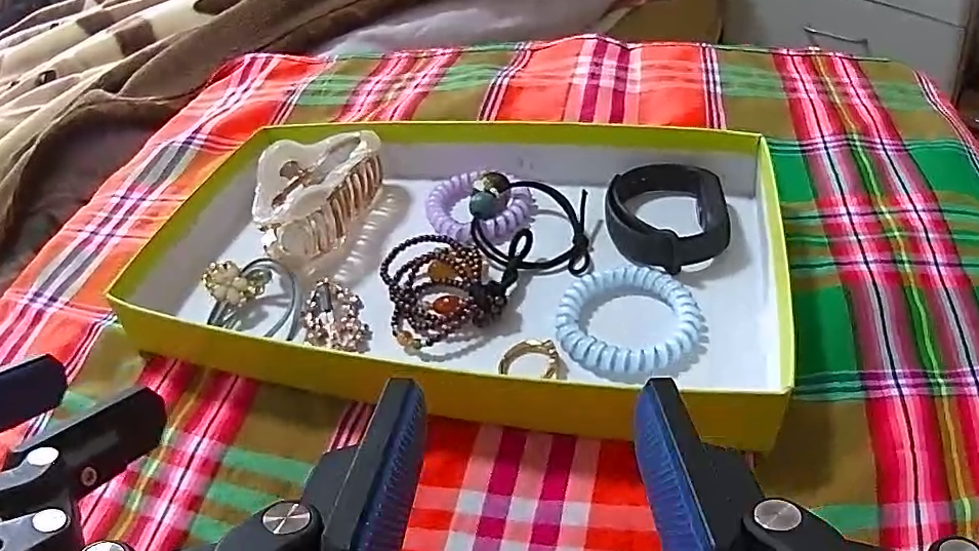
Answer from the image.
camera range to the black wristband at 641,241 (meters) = 0.258
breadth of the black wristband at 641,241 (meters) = 0.052
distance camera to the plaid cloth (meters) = 0.190
